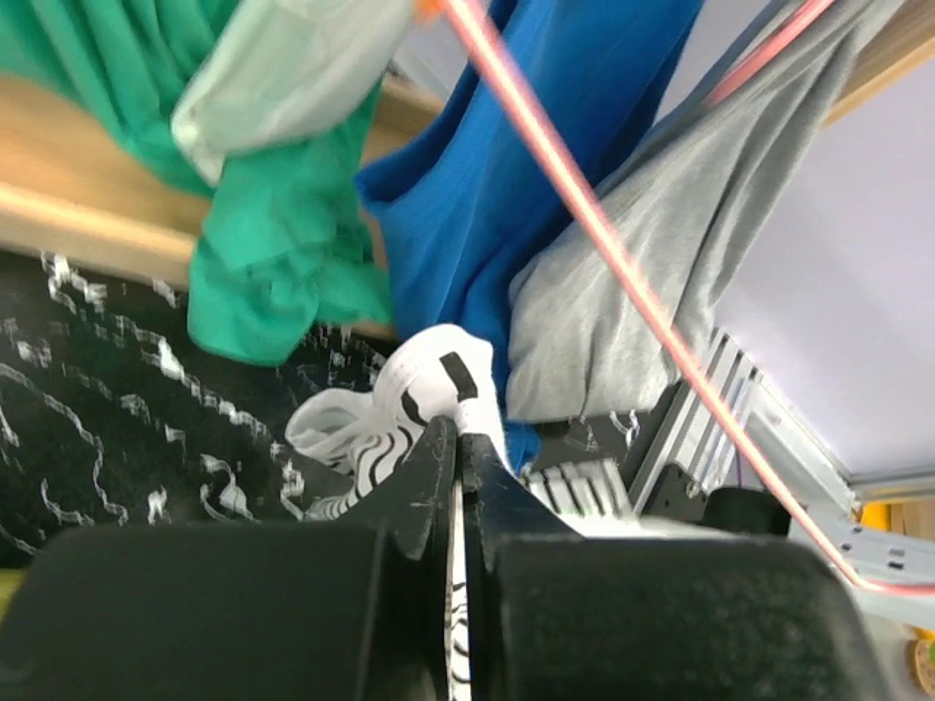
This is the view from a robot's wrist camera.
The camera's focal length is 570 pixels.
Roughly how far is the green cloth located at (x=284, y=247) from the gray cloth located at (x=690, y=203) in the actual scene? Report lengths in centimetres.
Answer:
Approximately 29.0 centimeters.
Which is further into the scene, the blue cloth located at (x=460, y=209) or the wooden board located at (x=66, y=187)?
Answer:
The farther one is the wooden board.
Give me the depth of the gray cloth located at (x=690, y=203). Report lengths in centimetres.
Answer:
Roughly 41.2 centimeters.
